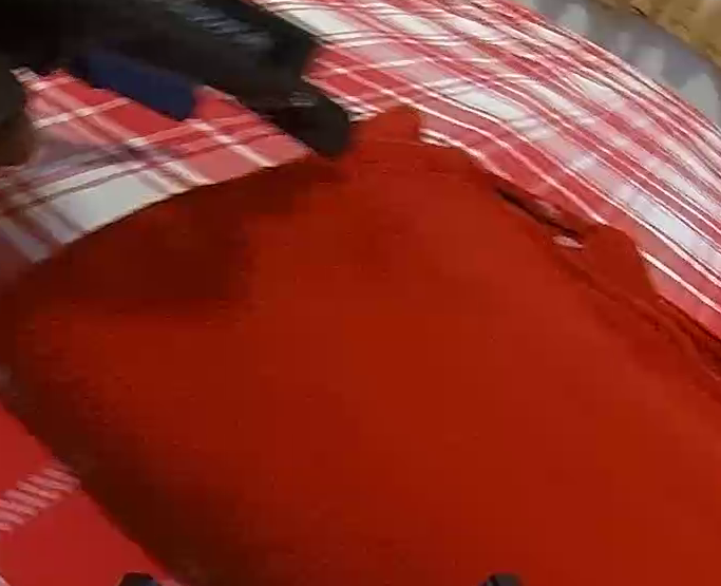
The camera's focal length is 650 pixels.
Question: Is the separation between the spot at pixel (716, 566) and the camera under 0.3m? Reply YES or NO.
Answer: YES

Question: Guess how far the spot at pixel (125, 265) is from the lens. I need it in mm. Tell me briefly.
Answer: The spot at pixel (125, 265) appears at a camera distance of 166mm.

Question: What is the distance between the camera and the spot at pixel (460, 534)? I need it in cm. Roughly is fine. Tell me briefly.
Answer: From where the picture was taken, the spot at pixel (460, 534) is about 13cm away.

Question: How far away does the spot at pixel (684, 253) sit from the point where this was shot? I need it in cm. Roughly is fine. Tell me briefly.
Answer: The spot at pixel (684, 253) is at a depth of 37cm.

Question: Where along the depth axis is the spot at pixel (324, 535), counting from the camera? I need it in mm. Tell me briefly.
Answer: From where the picture was taken, the spot at pixel (324, 535) is about 123mm away.

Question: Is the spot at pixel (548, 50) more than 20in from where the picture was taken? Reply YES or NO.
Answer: YES

